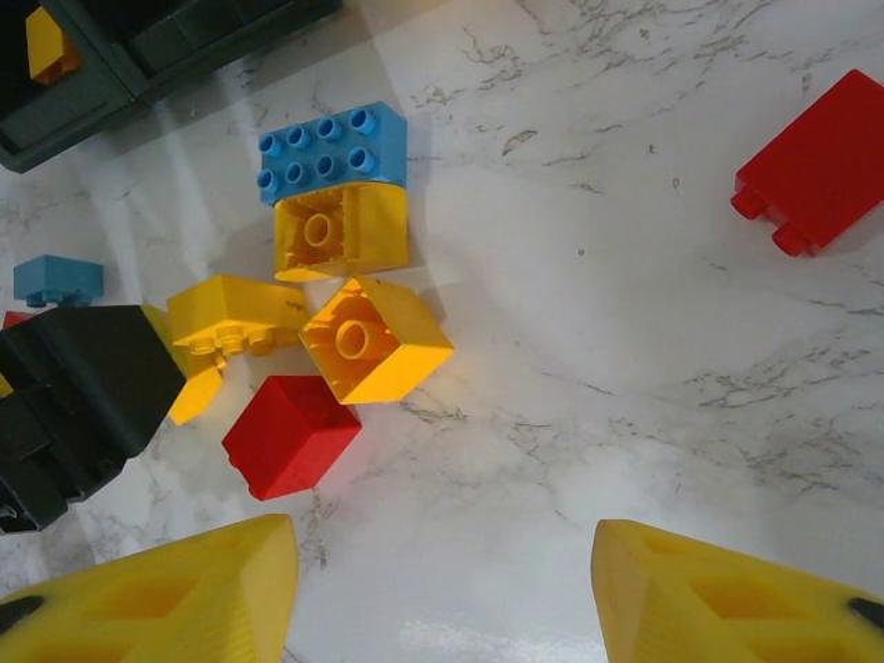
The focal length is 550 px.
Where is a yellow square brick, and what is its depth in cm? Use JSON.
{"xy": [339, 228], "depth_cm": 21.7}
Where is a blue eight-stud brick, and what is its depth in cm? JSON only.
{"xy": [333, 145], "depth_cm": 22.0}
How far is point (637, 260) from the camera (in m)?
0.181
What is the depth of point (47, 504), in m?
0.174
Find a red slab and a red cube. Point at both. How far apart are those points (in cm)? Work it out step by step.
Red slab: at (815, 158), depth ≈ 14.7 cm
Red cube: at (292, 435), depth ≈ 20.3 cm
Difference across the image ≈ 18.0 cm
Depth difference = 20.3 - 14.7 = 5.6 cm
Distance = sqrt(difference across the image^2 + depth difference^2) = sqrt(18.0^2 + 5.6^2) = 18.9 cm
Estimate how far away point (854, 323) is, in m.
0.153
